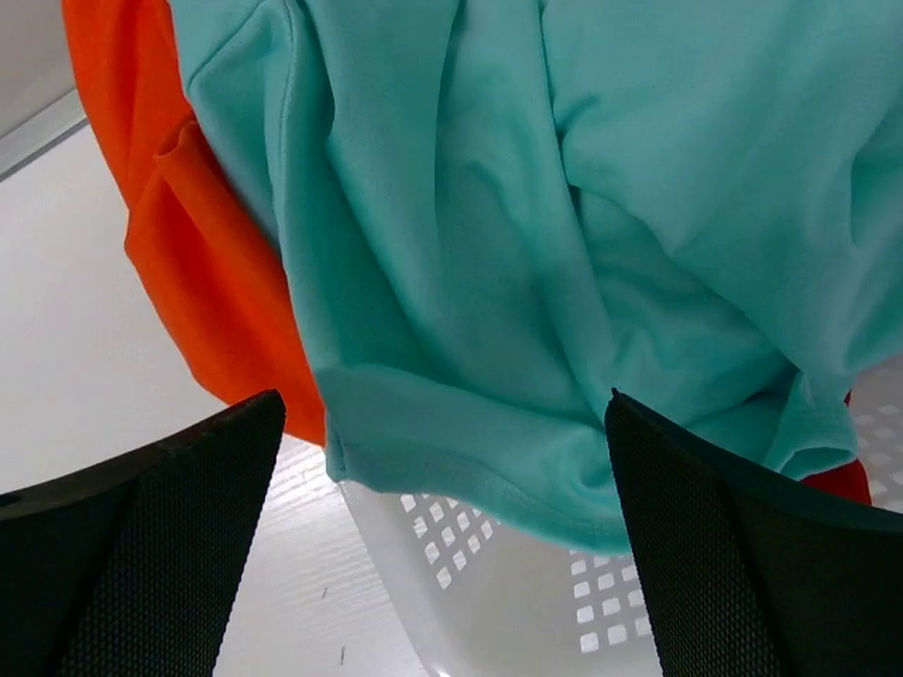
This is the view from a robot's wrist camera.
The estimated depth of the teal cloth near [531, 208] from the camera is 185 mm.
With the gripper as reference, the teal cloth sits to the right.
